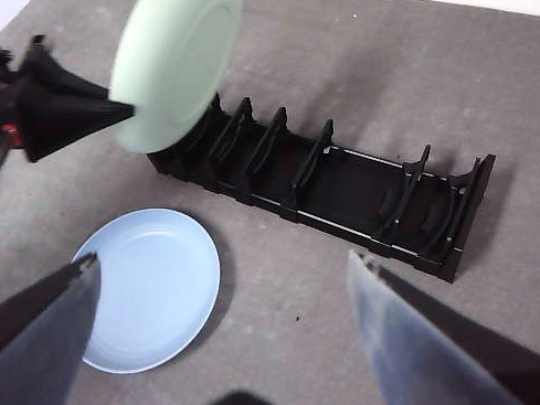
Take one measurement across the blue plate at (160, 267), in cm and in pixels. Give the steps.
Real span ~ 19.4 cm
Edges: (141, 209), (157, 365)
Span in pixels = sqrt((157 - 141)**2 + (365 - 209)**2) = 157 px
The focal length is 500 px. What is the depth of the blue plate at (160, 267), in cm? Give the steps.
Depth = focal length * real span / span in pixels = 500 * 19.4 / 157 = 61.8 cm
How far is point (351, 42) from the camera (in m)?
0.751
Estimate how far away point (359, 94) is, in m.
0.695
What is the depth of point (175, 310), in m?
0.581
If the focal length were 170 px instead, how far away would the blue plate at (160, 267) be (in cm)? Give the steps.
Depth = focal length * real span / span in pixels = 170 * 19.4 / 157 = 21.0 cm
